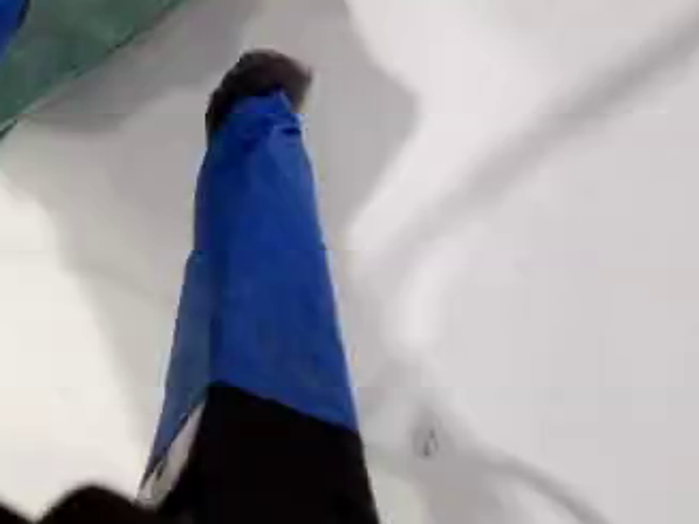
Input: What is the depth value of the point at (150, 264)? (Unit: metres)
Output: 0.232 metres
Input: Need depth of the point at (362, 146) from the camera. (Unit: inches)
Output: 8.2 inches
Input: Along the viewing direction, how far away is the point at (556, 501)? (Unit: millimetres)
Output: 236 millimetres
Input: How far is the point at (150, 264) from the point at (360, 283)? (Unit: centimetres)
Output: 4.7 centimetres
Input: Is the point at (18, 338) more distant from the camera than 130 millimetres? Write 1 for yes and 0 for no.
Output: 1
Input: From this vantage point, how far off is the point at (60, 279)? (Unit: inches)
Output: 9.5 inches
